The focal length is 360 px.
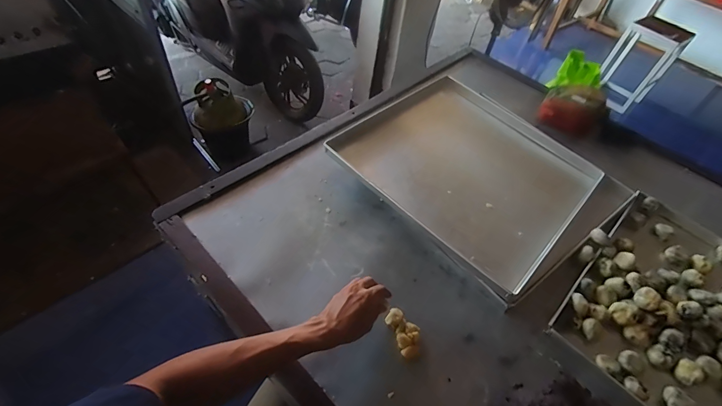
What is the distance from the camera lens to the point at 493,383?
58.1cm

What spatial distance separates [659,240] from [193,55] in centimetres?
250.7

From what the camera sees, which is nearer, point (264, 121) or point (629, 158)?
point (629, 158)

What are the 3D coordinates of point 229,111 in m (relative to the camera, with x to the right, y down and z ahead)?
(-0.617, -0.431, 1.672)

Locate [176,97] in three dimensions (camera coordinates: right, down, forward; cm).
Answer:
(-89.8, -51.1, 173.4)

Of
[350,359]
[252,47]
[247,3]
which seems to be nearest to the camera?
[350,359]

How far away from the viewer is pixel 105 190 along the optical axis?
5.090ft

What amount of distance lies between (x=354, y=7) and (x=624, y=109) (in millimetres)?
1942

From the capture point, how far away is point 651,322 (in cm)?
64.2

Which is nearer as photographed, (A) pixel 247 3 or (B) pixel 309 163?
(B) pixel 309 163

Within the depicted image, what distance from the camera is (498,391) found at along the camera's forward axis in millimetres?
572

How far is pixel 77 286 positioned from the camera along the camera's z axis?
61.62 inches

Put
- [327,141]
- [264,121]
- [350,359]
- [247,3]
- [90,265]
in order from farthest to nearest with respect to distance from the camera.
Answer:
1. [264,121]
2. [247,3]
3. [90,265]
4. [327,141]
5. [350,359]

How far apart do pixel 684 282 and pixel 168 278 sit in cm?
205.1

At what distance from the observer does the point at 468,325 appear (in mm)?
635

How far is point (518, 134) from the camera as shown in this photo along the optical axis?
3.213ft

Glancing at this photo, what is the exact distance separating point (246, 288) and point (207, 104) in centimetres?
128.6

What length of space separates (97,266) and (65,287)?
133 millimetres

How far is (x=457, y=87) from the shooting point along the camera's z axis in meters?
1.030

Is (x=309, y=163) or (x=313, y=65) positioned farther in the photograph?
(x=313, y=65)

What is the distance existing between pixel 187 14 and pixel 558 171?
6.911ft

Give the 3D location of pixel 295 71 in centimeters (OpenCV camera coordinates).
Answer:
(-37.6, -75.3, 204.8)

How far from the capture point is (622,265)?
0.712 metres
